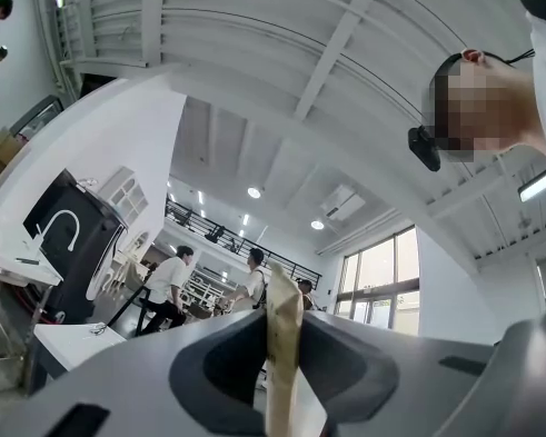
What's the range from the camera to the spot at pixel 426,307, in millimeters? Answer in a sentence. The distance from the camera to the spot at pixel 426,307 is 2344 mm.
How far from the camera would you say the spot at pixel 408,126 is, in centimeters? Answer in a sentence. In this image, the depth of the spot at pixel 408,126 is roughly 113.4 cm.
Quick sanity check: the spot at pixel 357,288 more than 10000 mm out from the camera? nope
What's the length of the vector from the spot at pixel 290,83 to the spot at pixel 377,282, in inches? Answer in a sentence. The segment joining the spot at pixel 290,83 and the spot at pixel 377,282 has a length of 206.0 in.
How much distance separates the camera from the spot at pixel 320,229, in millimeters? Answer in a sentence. The range from the camera to the spot at pixel 320,229 is 6859 mm.
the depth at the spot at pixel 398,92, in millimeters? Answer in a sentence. From the lens, the spot at pixel 398,92 is about 963 mm away.
